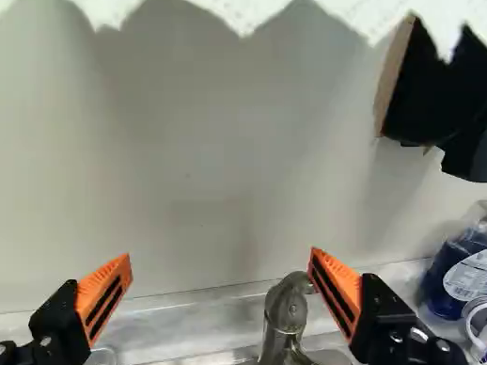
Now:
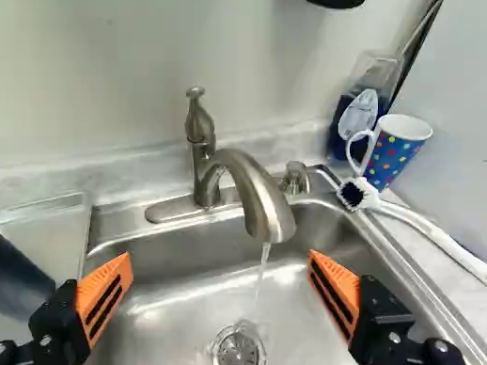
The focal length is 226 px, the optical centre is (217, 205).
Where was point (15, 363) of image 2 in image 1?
on the gripper
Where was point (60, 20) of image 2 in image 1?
[128, 172]
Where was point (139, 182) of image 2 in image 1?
[181, 335]
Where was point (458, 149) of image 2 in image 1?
out of view
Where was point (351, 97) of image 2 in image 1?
[463, 252]
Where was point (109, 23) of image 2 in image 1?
[184, 176]
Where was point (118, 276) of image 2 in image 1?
on the gripper
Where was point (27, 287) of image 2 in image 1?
out of view
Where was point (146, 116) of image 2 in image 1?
[204, 261]
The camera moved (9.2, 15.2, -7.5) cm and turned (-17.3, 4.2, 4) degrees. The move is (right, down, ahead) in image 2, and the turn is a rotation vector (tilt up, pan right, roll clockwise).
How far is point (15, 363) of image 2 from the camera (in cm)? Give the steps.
Match in image 1: it moves with the camera, so can't triangulate
Depth ≈ 10.0 cm
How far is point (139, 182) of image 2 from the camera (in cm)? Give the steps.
Match in image 1: (181, 335)
Lens distortion: small
Without the rotation = (181, 335) rotated by (17.3, -4.2, -4) degrees = (175, 259)
Disparity in y = 259 − 182 = 77 px
Pixels from centre = 259 − 205 = 54 px
Depth = (focal length × move down − pixels from centre × move ahead) / disparity = (226 × 15.2 − 54 × (-7.5)) / 77 = (3435.2 − (-405)) / 77 = 3840.2 / 77 = 49.9 cm
